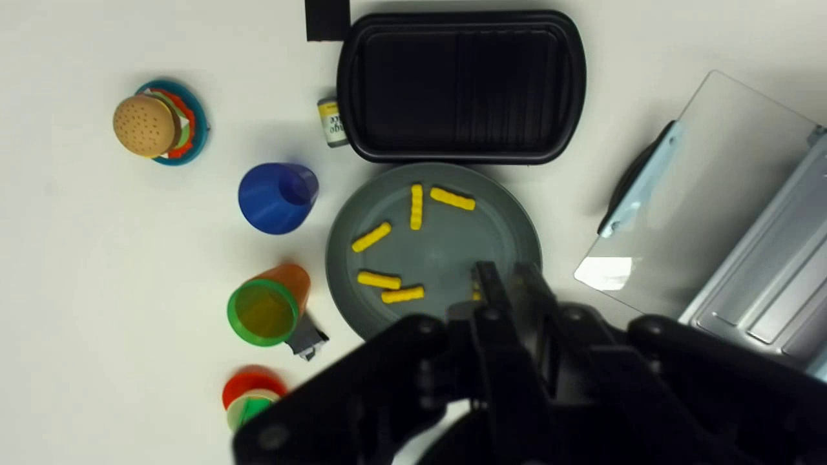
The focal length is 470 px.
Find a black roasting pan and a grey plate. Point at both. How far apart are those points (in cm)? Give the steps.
Black roasting pan: at (413, 84), depth: about 52.7 cm
Grey plate: at (452, 246), depth: about 57.2 cm
Gap in the image plane: about 18.7 cm
Depth gap = 57.2 - 52.7 = 4.5 cm
Total distance = sqrt(gap in the image plane^2 + depth gap^2) = sqrt(18.7^2 + 4.5^2) = 19.2 cm
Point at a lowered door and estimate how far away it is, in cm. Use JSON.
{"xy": [698, 201], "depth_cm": 53.2}
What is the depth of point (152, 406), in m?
0.700
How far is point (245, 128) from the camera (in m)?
0.566
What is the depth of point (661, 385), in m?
0.092
